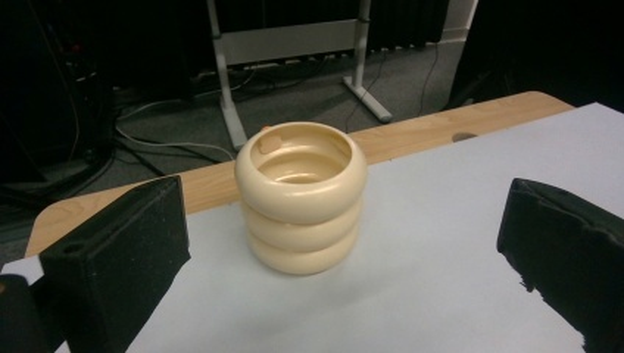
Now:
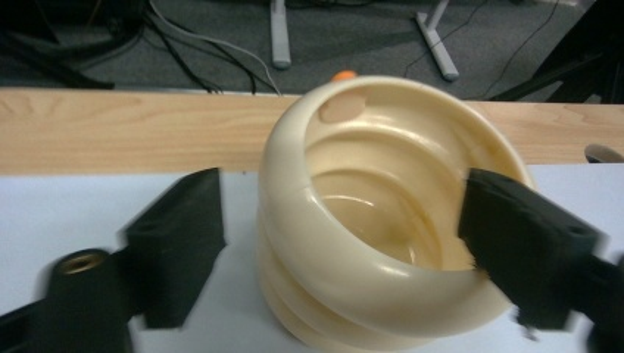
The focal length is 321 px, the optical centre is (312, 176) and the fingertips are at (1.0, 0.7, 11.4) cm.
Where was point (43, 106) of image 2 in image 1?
[89, 204]
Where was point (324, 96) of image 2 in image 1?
[255, 138]
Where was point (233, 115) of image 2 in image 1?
[213, 178]
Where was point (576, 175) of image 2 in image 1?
[441, 152]
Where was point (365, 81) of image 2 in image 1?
[277, 127]
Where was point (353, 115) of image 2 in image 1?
[277, 147]
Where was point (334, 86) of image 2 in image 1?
[260, 133]
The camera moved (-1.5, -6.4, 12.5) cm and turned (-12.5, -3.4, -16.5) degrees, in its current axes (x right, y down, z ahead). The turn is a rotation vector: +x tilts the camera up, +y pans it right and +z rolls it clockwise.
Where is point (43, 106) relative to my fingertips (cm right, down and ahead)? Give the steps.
Match in image 1: (89, 204)
Lens distortion: small
Corrected for the turn = (89, 204) rotated by (12.5, 3.4, 16.5) degrees = (122, 74)
Shift in x = 122 - 43 = 79 px
Pixels from centre = 122 - 312 = -190 px
Depth = (focal length * move right - pixels from centre * move ahead) / shift = (321 * (-1.5) - (-190) * 12.5) / 79 = (-481.5 - (-2375)) / 79 = 1893.5 / 79 = 24.0 cm
Right of the camera ~ -20.3 cm
Down from the camera ~ -5.4 cm
Offset = (right, down, depth) - fingertips = (-20.3, -5.4, 24.0) - (1.0, 0.7, 11.4) = (-21.3, -6.1, 12.6) cm
Between the fingers? no
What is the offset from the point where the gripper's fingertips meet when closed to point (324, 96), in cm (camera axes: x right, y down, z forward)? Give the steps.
Match in image 1: (255, 138)
Lens distortion: small
Corrected for the turn = (255, 138) rotated by (12.5, 3.4, 16.5) degrees = (296, 52)
Shift in y = 52 - 96 = -44 px
Pixels from centre = 52 - 176 = -124 px
Depth = (focal length * move down - pixels from centre * move ahead) / shift = (321 * (-6.4) - (-124) * 12.5) / (-44) = (-2054.4 - (-1550)) / (-44) = -504.4 / (-44) = 11.5 cm
Right of the camera = (x - centre x) * depth / focal length = (324 - 312) * 11.5 / 321 = 0.4 cm
Down from the camera = (y - centre y) * depth / focal length = (96 - 176) * 11.5 / 321 = -2.9 cm
Offset = (right, down, depth) - fingertips = (0.4, -2.9, 11.5) - (1.0, 0.7, 11.4) = (-0.6, -3.6, 0.1) cm
Between the fingers? no
